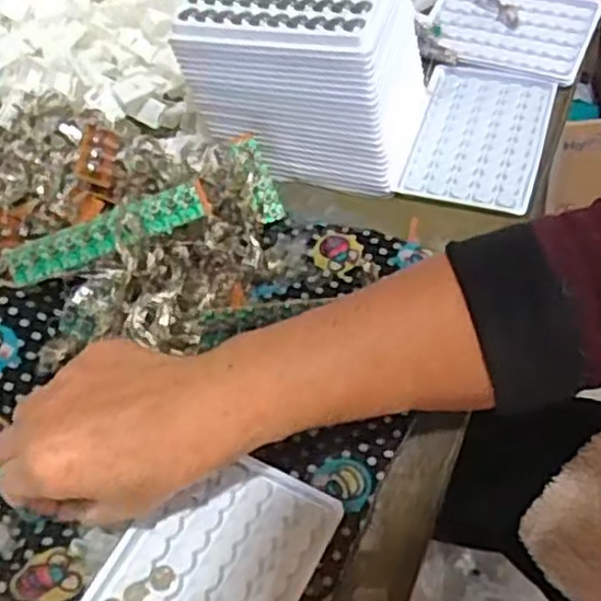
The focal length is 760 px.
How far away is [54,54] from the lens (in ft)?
1.847

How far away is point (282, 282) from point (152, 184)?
11.6cm

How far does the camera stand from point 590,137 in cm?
101.7

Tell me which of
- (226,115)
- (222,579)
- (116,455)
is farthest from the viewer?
(226,115)

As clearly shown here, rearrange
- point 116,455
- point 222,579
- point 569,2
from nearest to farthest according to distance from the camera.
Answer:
point 116,455
point 222,579
point 569,2

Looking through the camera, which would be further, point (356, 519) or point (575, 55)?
point (575, 55)

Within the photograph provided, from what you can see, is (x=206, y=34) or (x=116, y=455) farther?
(x=206, y=34)

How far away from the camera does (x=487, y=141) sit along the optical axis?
51.5 cm

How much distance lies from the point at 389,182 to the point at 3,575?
1.025ft

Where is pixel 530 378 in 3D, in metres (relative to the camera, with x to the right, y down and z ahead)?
(0.114, 0.038, 0.367)

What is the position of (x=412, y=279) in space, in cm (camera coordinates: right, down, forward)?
(5.5, -1.0, 36.3)

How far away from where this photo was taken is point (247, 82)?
473mm

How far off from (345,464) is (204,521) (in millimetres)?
77

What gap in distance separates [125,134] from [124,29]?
0.264 ft

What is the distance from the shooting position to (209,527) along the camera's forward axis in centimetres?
40.6

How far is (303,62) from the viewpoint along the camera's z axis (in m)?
0.446

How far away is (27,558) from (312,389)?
181 mm

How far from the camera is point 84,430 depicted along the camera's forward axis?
354 millimetres

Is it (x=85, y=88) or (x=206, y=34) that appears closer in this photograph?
(x=206, y=34)

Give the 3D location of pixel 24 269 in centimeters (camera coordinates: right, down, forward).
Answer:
(-15.2, -1.8, 44.8)

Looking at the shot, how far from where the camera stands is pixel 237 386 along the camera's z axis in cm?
35.4

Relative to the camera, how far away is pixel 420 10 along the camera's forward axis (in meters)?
0.594

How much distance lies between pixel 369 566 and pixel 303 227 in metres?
0.219
